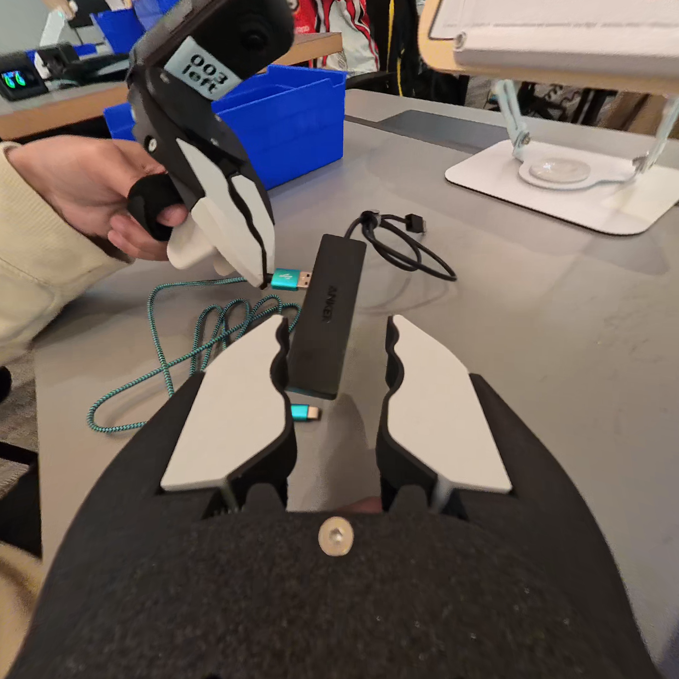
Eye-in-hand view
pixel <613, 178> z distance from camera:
13 inches.
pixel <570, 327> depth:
8 inches.
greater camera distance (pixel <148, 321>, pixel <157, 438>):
Pixel <148, 321>.
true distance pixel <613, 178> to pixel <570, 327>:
10 inches.
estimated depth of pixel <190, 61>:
7 inches.
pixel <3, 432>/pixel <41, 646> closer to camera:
Pixel <41, 646>.
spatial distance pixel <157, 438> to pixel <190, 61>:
9 inches.
